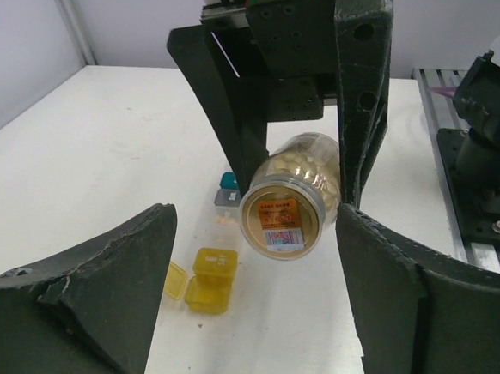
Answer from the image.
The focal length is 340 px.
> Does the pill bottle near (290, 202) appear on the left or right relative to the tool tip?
The pill bottle near (290, 202)? right.
